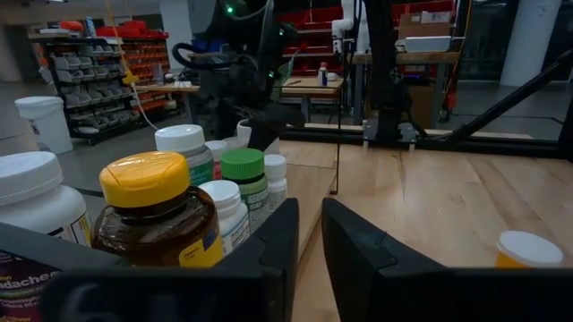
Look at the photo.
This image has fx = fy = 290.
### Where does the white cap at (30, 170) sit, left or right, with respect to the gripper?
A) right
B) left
B

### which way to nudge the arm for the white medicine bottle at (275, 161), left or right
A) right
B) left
B

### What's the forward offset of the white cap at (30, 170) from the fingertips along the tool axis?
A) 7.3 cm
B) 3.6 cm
A

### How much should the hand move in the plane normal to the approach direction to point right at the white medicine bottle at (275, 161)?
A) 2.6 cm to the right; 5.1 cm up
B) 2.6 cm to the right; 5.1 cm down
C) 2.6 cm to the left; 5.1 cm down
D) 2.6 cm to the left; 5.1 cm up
C

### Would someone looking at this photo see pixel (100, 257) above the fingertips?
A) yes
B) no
B

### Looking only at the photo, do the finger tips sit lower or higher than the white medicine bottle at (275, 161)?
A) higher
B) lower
B

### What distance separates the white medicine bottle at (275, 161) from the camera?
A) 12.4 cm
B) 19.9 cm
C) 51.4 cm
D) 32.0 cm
D

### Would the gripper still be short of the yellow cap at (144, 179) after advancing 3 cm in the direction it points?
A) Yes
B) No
A

